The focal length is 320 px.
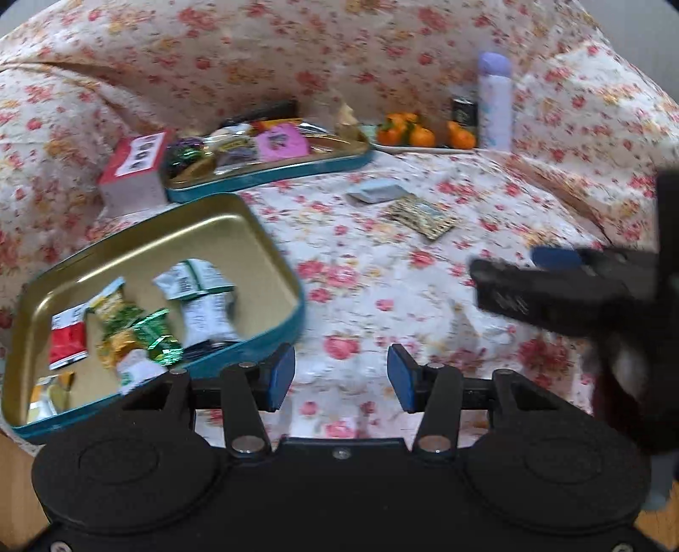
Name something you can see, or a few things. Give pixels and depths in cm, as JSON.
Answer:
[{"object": "pale grey packet", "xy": [375, 190], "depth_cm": 36.7}, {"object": "red-and-white box", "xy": [136, 170], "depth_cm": 34.8}, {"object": "gold patterned packet", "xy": [420, 214], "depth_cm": 32.7}, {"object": "lilac bottle", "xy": [494, 102], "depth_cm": 43.5}]

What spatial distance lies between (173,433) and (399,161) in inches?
17.86

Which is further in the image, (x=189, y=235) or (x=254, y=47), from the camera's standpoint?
(x=254, y=47)

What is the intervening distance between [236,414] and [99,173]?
0.49 metres

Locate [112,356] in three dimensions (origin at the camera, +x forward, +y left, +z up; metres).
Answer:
(0.207, 0.192, -0.066)

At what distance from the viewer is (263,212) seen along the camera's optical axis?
366 millimetres

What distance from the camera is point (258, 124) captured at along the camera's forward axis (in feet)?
1.48

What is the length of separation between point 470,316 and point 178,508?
0.26 metres

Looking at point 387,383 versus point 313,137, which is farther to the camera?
point 313,137

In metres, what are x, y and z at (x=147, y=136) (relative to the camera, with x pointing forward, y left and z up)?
(0.413, 0.322, 0.230)

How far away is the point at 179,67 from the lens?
1.232 ft

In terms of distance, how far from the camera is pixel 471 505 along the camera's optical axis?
0.137ft

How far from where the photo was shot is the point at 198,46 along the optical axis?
35.5cm

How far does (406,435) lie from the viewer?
0.19 meters

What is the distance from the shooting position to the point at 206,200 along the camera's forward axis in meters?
0.33

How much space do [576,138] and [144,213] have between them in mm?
656

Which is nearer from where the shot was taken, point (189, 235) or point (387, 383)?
point (387, 383)

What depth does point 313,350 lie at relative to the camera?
0.23 metres
